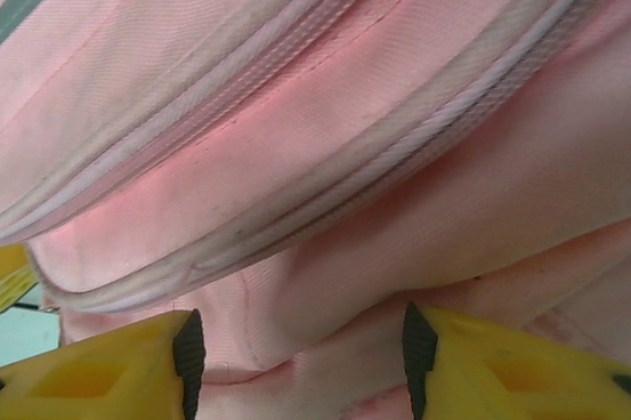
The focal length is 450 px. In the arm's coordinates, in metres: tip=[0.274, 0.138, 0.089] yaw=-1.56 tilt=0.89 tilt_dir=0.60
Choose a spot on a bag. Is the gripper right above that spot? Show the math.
Bag: at (390, 87)
Spot straight below the gripper: (320, 328)
Error right in the picture: about 0.027 m
Error up in the picture: about 0.044 m
Picture right, in the arm's axes = (cos(yaw), sin(yaw)) = (cos(-1.56), sin(-1.56)) = (0.011, -1.000)
Picture up, in the arm's axes = (-sin(yaw), cos(yaw)) = (1.000, 0.011)
Move = error right * picture right + error up * picture up = 0.027 * (0.011, -1.000) + 0.044 * (1.000, 0.011) = (0.044, -0.027) m
Goal = tip + move = (0.274, 0.138) + (0.044, -0.027) = (0.318, 0.111) m
Length of the move = sqrt(0.044^2 + (-0.027)^2) = 0.052 m
Lined up (within 0.02 m)? 0.052 >= 0.02, so no
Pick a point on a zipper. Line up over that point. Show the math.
Zipper: at (411, 146)
Spot straight below the gripper: (320, 328)
Error right in the picture: about 0.029 m
Error up in the picture: about 0.033 m
Picture right, in the arm's axes = (cos(yaw), sin(yaw)) = (cos(-1.56), sin(-1.56)) = (0.011, -1.000)
Picture up, in the arm's axes = (-sin(yaw), cos(yaw)) = (1.000, 0.011)
Move = error right * picture right + error up * picture up = 0.029 * (0.011, -1.000) + 0.033 * (1.000, 0.011) = (0.033, -0.029) m
Goal = tip + move = (0.274, 0.138) + (0.033, -0.029) = (0.307, 0.109) m
Length of the move = sqrt(0.033^2 + (-0.029)^2) = 0.044 m
Lined up to begin with (within 0.02 m)? 0.044 >= 0.02, so no
